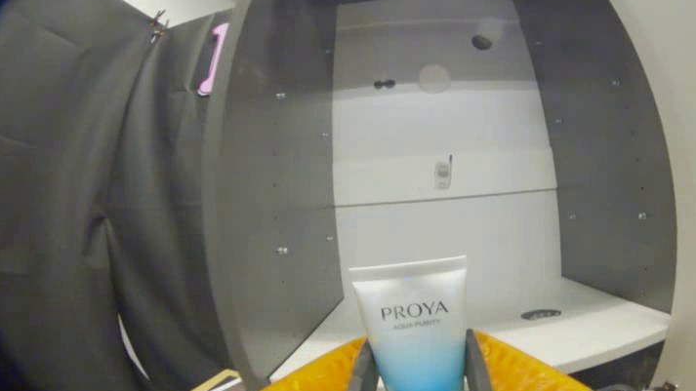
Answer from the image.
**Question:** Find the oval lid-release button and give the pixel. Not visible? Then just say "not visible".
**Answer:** not visible

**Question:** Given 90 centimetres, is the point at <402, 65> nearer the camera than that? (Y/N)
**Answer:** Y

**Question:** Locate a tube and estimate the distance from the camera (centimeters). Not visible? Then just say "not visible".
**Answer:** <417, 344>, 12 centimetres

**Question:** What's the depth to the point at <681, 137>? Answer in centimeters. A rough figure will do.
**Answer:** 13 centimetres

